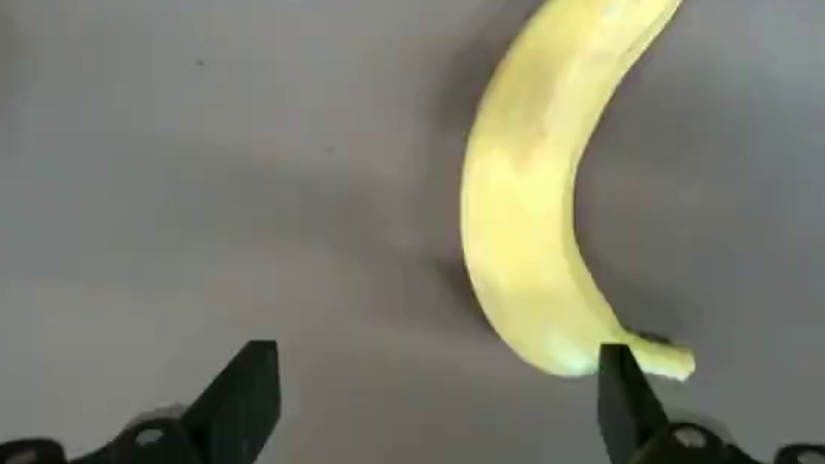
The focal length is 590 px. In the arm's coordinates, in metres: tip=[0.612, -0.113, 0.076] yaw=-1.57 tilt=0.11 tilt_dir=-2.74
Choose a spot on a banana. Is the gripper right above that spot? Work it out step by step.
Banana: pixel (563, 68)
Spot straight below the gripper: (447, 248)
Offset right in the image ≈ 0.039 m
Offset up in the image ≈ 0.071 m
Image right, in the arm's axes = (cos(yaw), sin(yaw)) = (cos(-1.57), sin(-1.57)) = (0.001, -1.000)
Image up, in the arm's axes = (-sin(yaw), cos(yaw)) = (1.000, 0.001)
Move = offset right · image right + offset up · image up = 0.039 · (0.001, -1.000) + 0.071 · (1.000, 0.001) = (0.071, -0.039) m
New position = tip + move = (0.612, -0.113) + (0.071, -0.039) = (0.683, -0.152) m
Distance to move = √(0.071² + (-0.039)²) = 0.081 m
Lined up (within 0.02 m)? 0.081 ≥ 0.02, so no
